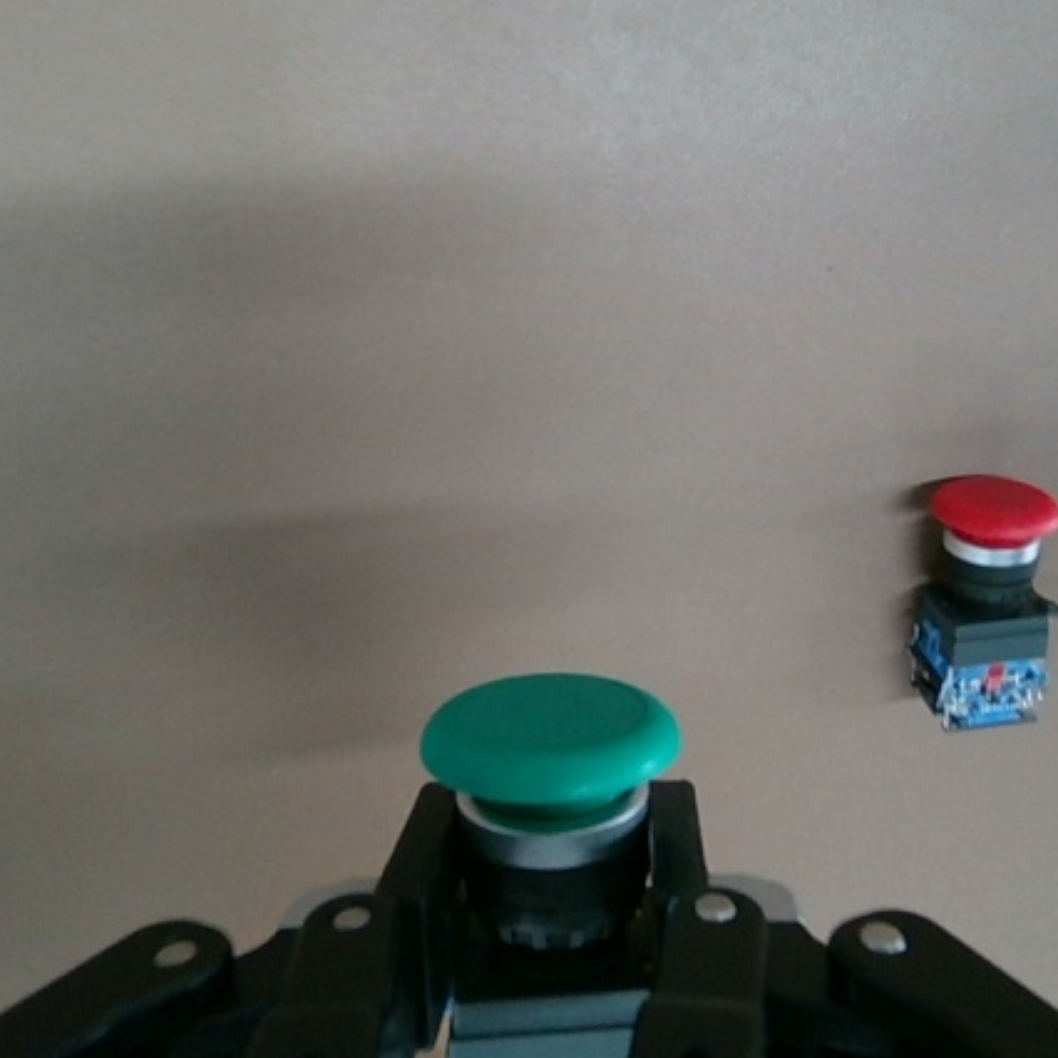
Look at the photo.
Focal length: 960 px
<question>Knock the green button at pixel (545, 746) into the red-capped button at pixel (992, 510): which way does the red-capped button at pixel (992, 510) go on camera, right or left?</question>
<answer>right</answer>
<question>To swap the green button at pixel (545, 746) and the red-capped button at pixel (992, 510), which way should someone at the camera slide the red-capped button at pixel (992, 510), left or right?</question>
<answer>left</answer>
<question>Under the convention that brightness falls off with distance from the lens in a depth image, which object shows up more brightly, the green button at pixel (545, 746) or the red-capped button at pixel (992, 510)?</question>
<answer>the green button</answer>
